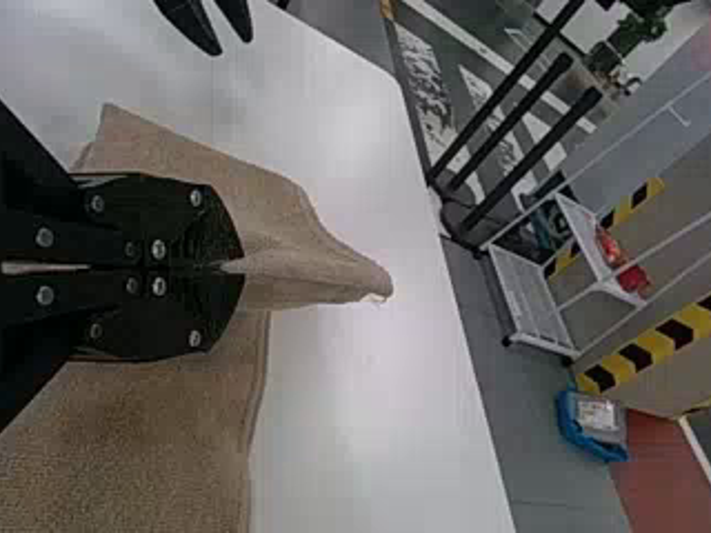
Compute the norm of the vector from point <401, 23> to point <683, 431>.
1: 1.28 meters
2: 3.74 meters
3: 2.19 meters
4: 0.75 meters
2
Compute the norm of the vector from point <178, 156> to point <389, 376>.
1: 0.26 meters
2: 0.54 meters
1
Compute the norm of the vector from point <418, 32> to point <221, 72>.
1: 2.91 meters
2: 6.22 meters
3: 1.99 meters
4: 4.26 meters
4
